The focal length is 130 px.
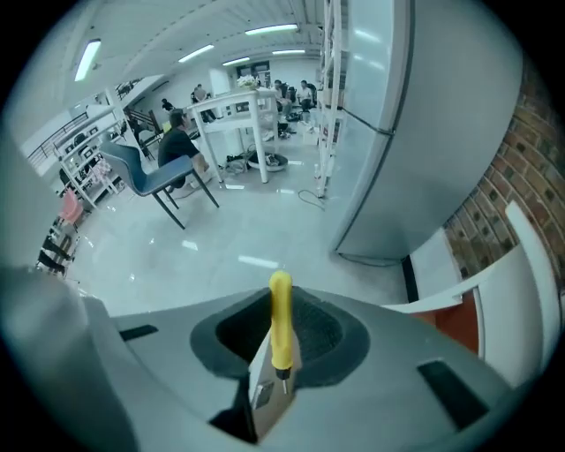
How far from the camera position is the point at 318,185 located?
3.900 ft

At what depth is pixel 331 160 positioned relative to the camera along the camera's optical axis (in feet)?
2.693

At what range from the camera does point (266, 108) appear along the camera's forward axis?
1224mm

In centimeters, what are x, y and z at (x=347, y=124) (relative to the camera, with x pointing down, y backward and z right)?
(-45.3, -47.4, 29.9)

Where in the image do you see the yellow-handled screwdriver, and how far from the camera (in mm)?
[281, 322], 104 mm

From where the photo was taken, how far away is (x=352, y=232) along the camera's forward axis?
1.879 ft

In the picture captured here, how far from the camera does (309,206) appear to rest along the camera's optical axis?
103.7 cm

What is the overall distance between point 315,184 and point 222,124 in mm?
958

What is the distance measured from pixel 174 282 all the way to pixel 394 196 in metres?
1.237

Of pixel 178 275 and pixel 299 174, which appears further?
pixel 299 174

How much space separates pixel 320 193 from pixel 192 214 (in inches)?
44.09

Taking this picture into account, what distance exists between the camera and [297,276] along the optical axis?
70.8cm

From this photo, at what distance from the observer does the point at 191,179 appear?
1210mm

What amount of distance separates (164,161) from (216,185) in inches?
22.18

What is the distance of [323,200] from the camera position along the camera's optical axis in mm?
1064

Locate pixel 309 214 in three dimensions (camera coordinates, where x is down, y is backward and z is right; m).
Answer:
(-0.085, -0.987, 0.219)

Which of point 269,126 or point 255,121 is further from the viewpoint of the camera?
point 269,126
